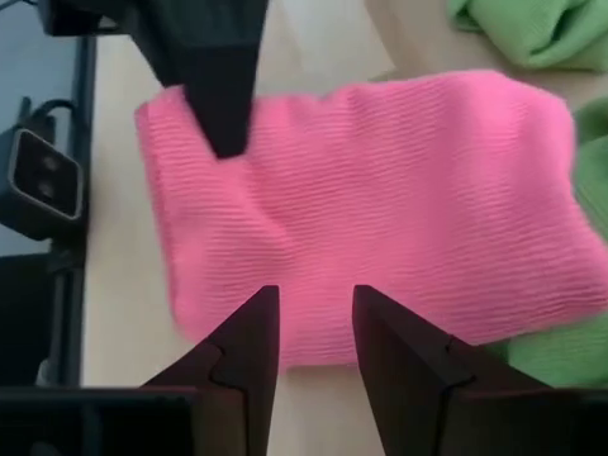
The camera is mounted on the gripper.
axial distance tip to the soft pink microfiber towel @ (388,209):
3 centimetres
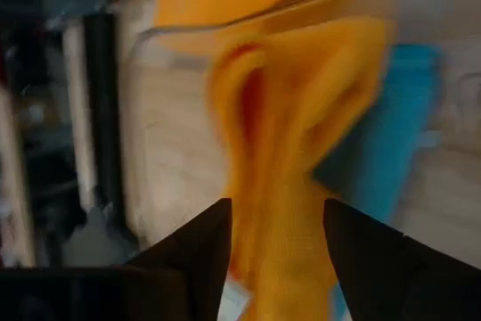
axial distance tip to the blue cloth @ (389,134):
5 centimetres
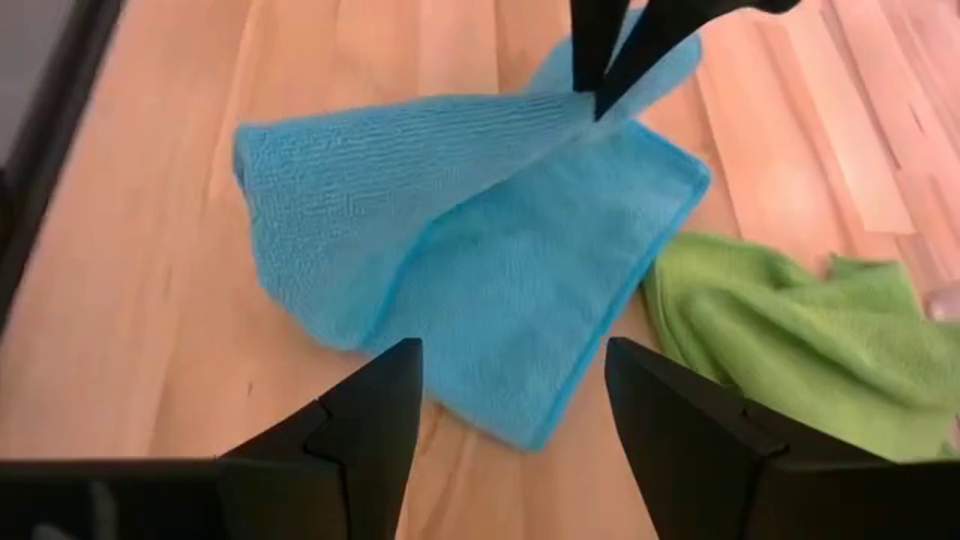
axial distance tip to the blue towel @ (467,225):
13 centimetres
